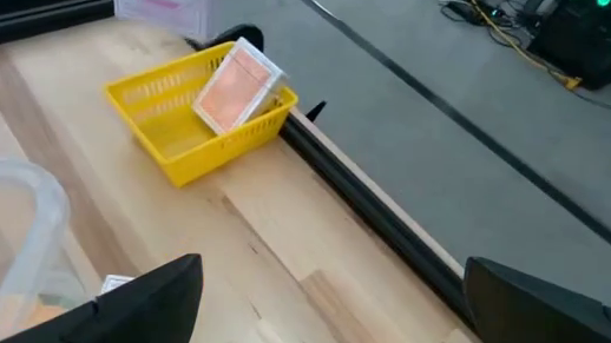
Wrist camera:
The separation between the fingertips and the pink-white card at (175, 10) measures 7.9 in.
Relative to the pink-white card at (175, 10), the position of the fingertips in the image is lower.
